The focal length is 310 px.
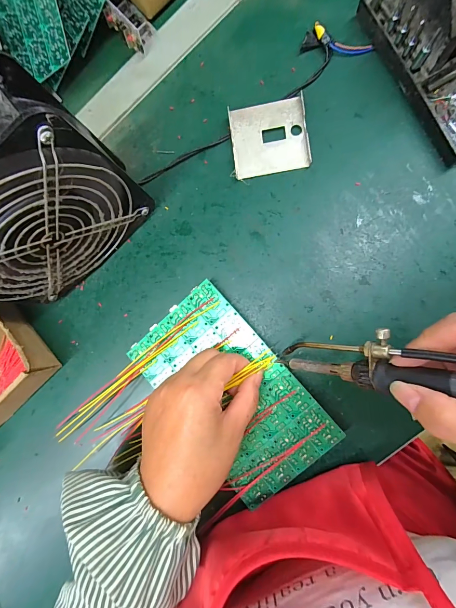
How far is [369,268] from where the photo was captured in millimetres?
270

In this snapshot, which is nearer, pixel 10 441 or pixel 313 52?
pixel 313 52

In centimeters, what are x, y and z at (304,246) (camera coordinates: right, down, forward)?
(6.9, -5.2, 28.0)

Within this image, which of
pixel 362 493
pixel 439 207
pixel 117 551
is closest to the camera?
pixel 117 551

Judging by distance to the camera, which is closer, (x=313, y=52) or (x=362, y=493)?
(x=362, y=493)

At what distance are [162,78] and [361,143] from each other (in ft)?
0.681

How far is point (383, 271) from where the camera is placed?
267 millimetres

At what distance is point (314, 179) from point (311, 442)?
0.754 feet

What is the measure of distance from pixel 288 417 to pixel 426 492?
6.71 inches

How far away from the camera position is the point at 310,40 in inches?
11.09

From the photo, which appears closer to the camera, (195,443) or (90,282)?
(195,443)

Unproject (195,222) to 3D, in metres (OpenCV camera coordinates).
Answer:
(-0.032, -0.079, 0.300)

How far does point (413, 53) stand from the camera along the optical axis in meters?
0.253

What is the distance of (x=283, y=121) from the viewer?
0.285 m

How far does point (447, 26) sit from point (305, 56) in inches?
4.43

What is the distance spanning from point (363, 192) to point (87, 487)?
314mm

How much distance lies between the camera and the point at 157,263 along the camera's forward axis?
0.304m

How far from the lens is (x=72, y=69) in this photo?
0.332m

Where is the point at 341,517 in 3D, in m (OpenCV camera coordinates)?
(0.084, 0.157, 0.229)

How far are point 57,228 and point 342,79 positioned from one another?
0.913ft

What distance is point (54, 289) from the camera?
29.0 cm

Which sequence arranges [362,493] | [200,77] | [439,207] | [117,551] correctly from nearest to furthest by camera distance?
[117,551]
[362,493]
[439,207]
[200,77]

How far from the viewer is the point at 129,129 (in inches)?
12.46
